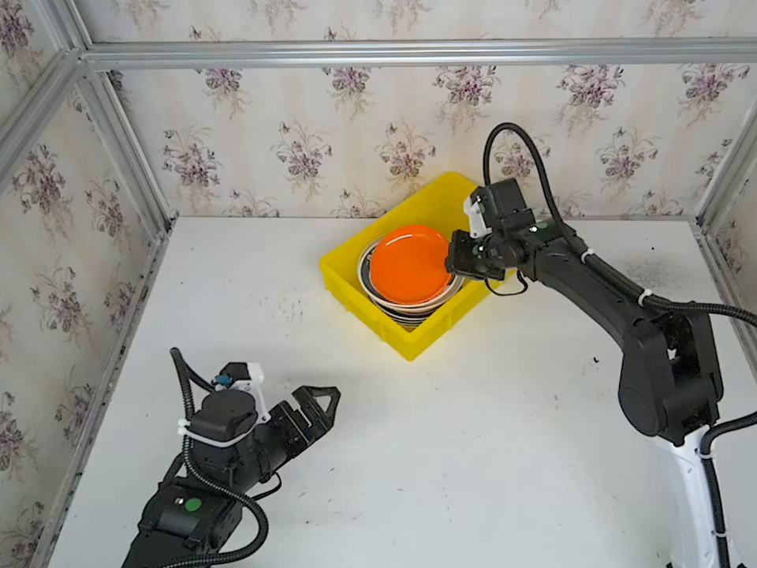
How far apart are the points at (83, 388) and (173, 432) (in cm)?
51.5
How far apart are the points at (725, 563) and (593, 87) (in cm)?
81.0
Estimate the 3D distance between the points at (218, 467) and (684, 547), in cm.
52.4
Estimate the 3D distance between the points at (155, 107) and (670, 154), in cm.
103.6
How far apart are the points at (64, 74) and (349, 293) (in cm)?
55.7
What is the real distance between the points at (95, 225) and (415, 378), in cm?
63.9
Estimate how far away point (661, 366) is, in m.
0.583
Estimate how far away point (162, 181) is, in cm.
120.4
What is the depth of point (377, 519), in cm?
83.8
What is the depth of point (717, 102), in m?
1.093
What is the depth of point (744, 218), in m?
1.192
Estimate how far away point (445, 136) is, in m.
1.158
